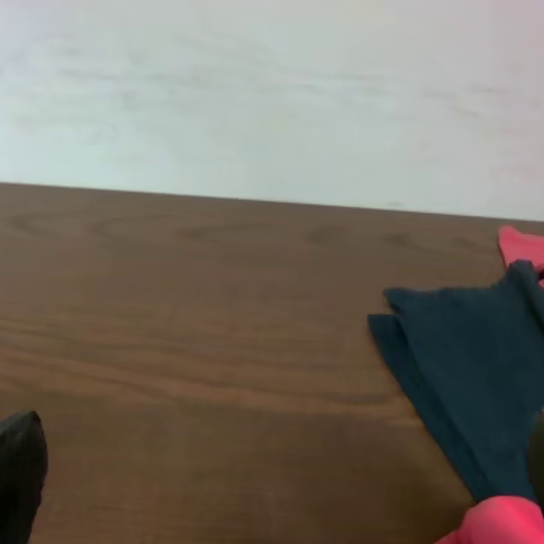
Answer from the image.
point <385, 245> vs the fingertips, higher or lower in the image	higher
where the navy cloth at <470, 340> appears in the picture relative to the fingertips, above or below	above
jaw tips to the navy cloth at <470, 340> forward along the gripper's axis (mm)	238
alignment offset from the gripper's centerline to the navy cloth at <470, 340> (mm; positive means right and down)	(138, 127)
